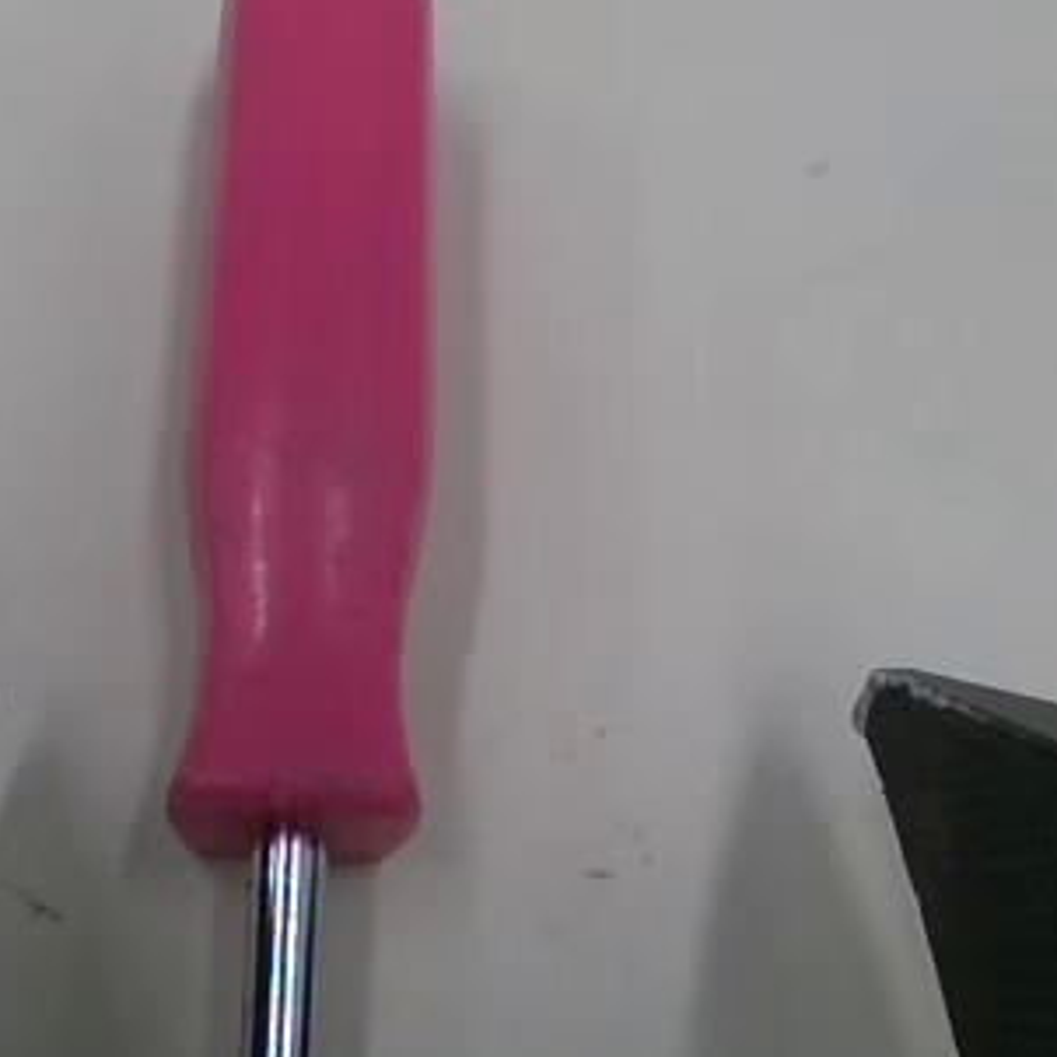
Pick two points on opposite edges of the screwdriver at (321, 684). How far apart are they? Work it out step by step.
Physical size ≈ 1.6 cm
Endpoints: (197, 681), (400, 687)
Size in the image = sqrt((400 - 197)^2 + (687 - 681)^2) = 203 px
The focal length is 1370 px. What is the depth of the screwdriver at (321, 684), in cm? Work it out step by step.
Depth = focal length * physical size / size in the image = 1370 * 1.6 / 203 = 10.8 cm
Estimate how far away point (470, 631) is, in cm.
12.2
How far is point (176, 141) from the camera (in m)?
0.146
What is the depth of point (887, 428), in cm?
13.4
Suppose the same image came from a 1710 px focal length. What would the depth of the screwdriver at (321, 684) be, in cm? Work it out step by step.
Depth = focal length * physical size / size in the image = 1710 * 1.6 / 203 = 13.5 cm
